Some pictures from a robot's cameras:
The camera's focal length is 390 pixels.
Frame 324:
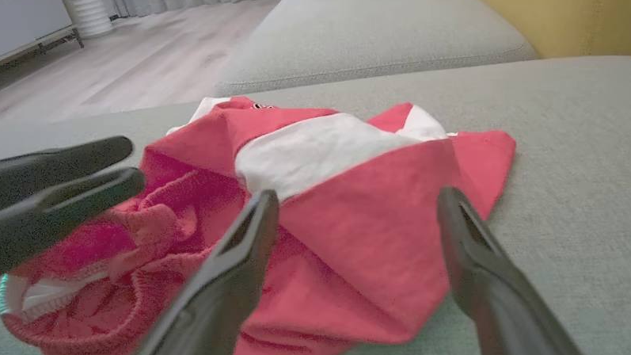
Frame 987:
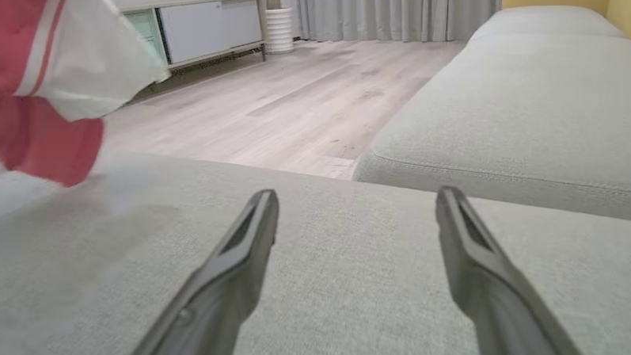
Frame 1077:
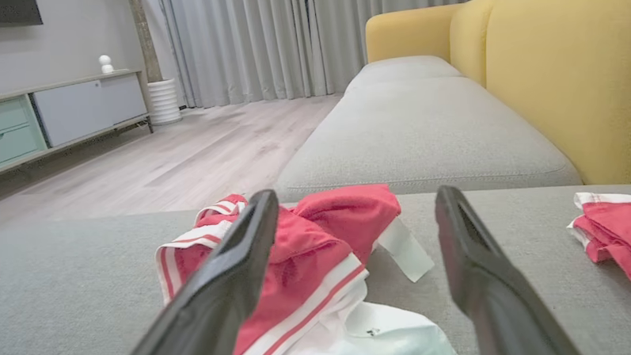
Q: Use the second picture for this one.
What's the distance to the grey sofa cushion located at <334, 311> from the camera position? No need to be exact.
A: Roughly 23 centimeters
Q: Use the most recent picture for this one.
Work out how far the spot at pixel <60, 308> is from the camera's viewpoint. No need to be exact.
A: Roughly 37 centimeters
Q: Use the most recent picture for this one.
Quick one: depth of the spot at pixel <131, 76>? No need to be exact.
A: Roughly 301 centimeters
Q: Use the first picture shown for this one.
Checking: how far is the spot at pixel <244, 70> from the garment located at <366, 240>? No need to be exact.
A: Roughly 55 centimeters
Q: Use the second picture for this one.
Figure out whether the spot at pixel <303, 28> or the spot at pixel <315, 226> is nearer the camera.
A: The spot at pixel <315, 226>
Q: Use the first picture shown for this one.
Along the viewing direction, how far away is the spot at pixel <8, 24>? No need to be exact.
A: Roughly 231 centimeters
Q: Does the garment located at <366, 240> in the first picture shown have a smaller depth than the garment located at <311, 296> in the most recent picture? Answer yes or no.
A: Yes
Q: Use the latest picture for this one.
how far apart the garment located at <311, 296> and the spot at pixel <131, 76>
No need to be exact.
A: Roughly 319 centimeters
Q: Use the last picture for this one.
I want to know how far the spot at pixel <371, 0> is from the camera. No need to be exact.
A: Roughly 353 centimeters
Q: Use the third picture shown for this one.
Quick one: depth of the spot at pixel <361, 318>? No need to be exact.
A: Roughly 25 centimeters
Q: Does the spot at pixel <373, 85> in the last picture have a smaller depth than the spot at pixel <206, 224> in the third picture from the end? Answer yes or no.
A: No
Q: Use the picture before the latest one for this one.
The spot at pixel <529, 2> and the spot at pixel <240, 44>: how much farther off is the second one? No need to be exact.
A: Roughly 66 centimeters
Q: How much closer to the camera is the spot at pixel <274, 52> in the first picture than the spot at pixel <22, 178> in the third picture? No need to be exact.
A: 173 centimeters
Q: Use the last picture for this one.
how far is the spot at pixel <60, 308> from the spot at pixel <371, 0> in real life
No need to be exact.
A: Roughly 370 centimeters
